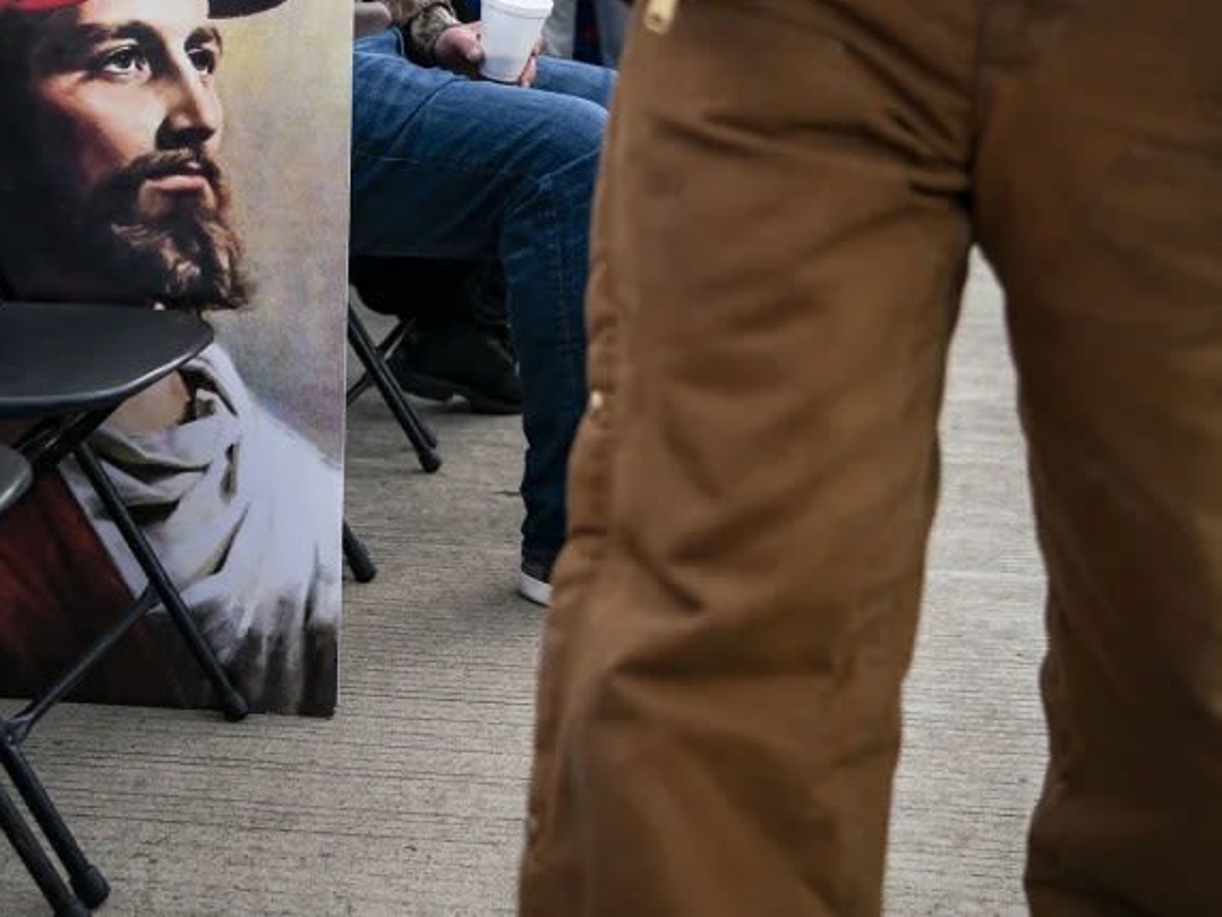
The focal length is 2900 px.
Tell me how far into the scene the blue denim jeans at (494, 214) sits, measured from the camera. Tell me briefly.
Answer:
That's 3.39 m.
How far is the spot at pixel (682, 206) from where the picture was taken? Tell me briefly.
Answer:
It's roughly 2.05 m from the lens.
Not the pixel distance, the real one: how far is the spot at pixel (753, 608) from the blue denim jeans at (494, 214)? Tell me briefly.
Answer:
Estimated: 1.41 m.
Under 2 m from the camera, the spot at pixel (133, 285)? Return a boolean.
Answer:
false
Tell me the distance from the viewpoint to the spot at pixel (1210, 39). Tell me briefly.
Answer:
That's 2.02 m.
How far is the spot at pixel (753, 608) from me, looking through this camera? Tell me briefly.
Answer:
2.01 m.
